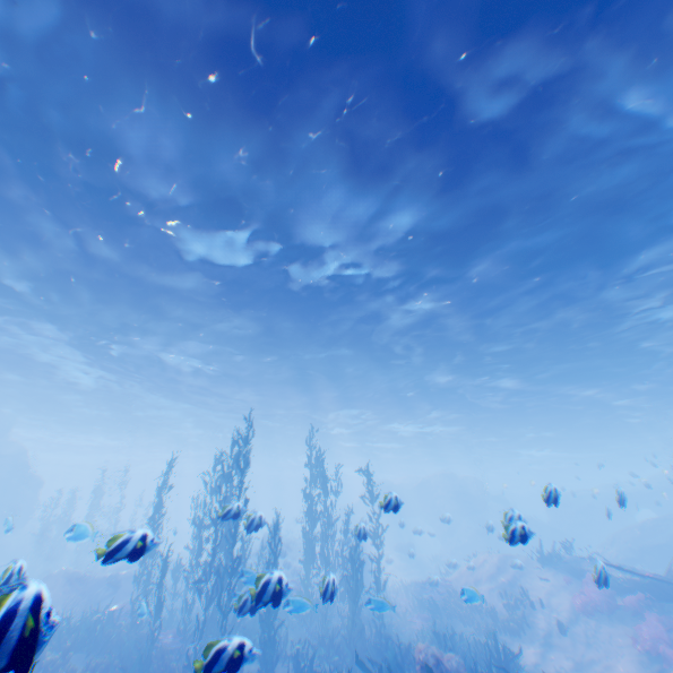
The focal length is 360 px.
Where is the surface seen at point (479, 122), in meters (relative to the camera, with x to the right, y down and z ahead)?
(3.06, -4.61, 7.85)

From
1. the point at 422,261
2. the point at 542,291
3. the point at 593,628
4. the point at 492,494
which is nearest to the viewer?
the point at 422,261

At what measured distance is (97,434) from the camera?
41.7 m

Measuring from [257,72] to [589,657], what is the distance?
21.2 m

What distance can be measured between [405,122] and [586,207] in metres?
5.81

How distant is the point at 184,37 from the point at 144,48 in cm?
83

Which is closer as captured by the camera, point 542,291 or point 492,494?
point 542,291

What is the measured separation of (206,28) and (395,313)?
11.1m

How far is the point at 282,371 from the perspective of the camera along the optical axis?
21.7m

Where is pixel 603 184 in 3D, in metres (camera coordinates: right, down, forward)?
(6.74, -3.84, 9.31)

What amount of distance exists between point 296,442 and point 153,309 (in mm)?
31774

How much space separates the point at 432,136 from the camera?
26.7 feet

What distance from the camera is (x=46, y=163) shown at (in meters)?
8.80

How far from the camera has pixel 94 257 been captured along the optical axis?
12.1 m

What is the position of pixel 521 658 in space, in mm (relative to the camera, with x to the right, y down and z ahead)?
(7110, 12388, 14172)

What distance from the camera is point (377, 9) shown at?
609 cm

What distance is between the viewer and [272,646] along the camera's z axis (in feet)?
38.0

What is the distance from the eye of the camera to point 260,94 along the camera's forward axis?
732 centimetres

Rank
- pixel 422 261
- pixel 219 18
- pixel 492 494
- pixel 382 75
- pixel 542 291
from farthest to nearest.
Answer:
pixel 492 494 → pixel 542 291 → pixel 422 261 → pixel 382 75 → pixel 219 18

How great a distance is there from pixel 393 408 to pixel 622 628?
665 inches

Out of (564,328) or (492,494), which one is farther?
(492,494)

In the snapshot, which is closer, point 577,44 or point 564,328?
point 577,44

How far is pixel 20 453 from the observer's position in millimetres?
31122
